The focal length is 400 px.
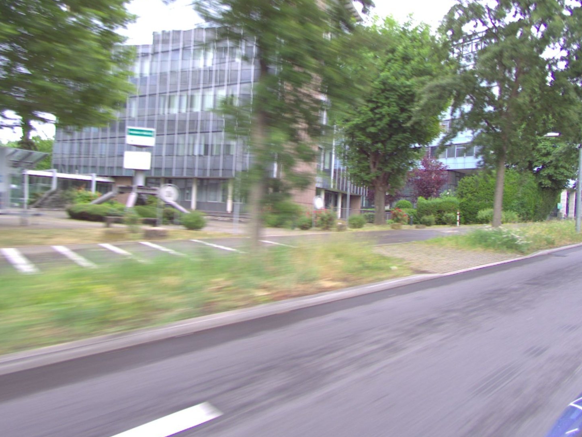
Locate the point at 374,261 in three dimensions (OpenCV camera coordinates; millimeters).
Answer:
(1818, 906, 8965)

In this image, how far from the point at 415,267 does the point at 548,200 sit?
121 feet

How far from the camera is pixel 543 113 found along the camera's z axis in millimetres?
17006

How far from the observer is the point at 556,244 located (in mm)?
16181

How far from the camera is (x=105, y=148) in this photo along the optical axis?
38.3 meters

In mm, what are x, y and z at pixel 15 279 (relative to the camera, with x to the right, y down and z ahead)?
(-4117, 884, 5711)

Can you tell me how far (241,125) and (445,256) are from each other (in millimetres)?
7207

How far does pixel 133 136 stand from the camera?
72.8 ft

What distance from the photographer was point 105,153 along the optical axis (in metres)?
38.4

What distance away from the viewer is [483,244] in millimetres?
14438

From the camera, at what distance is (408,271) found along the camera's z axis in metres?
8.87

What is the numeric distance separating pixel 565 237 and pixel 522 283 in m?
11.0

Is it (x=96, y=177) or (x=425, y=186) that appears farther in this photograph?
(x=425, y=186)

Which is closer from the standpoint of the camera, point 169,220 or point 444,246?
point 444,246

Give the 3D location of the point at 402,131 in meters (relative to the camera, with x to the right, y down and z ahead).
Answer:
(6.34, -4.78, 23.19)

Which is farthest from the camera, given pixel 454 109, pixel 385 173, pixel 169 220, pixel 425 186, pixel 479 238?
pixel 425 186

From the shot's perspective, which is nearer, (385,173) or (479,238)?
(479,238)

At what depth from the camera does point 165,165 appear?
34254mm

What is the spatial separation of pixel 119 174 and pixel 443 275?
34.7m

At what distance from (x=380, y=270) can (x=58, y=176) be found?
34035mm

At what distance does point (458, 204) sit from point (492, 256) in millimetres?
27550

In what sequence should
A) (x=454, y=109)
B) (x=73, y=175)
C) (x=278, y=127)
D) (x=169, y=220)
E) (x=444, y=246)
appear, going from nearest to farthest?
(x=278, y=127)
(x=444, y=246)
(x=454, y=109)
(x=169, y=220)
(x=73, y=175)

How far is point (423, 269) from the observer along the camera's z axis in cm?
957
